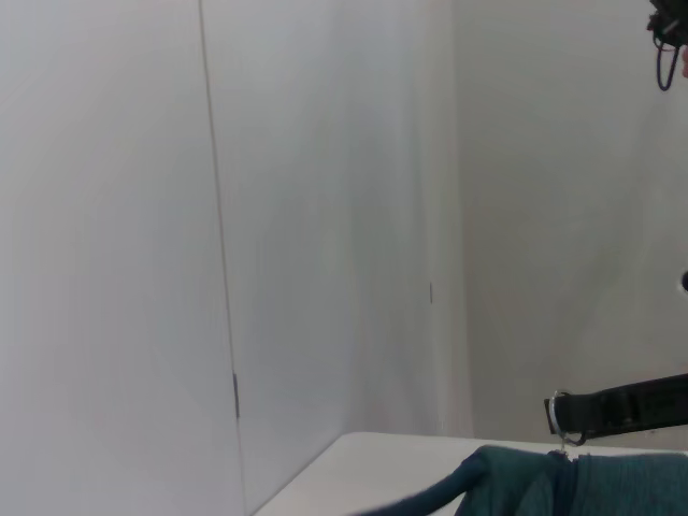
Question: Quick one: depth of point (337, 160)?
Answer: 86.4cm.

Question: How far is point (208, 158) from me, looking through this camera?
Answer: 58.7cm.

Question: Can you tell how far point (261, 156) is from the camera?
Answer: 67.7cm.

Question: Which is closer to the camera if you compare point (34, 26) and point (260, 144)?
Answer: Point (34, 26).

Question: In three-dimensional space, how far apart are point (260, 144) and point (261, 156)?
Answer: 1.2cm.

Question: Find the real distance, not the image one, between point (34, 26) and point (208, 158).
Answer: 19.4cm.

Question: Along the viewing direction, how far away is point (514, 354)?
Answer: 160.4cm.

